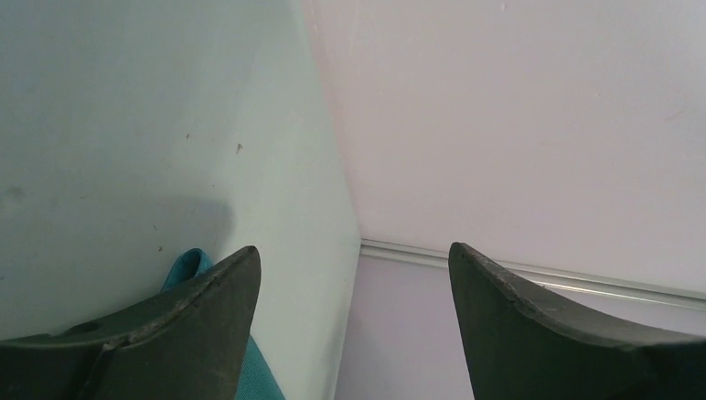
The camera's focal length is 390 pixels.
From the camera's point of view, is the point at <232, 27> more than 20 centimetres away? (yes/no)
No
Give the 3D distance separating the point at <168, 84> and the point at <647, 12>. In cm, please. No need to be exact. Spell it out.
Twenty centimetres
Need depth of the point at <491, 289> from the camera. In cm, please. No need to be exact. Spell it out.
Ten centimetres
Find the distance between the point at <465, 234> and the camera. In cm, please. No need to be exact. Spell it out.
Fifty-eight centimetres
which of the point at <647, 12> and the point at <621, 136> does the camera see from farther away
The point at <621, 136>
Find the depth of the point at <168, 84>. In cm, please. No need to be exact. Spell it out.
Ten centimetres
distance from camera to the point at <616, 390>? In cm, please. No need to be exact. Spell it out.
Five centimetres
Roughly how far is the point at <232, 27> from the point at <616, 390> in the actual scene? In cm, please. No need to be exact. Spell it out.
Fourteen centimetres
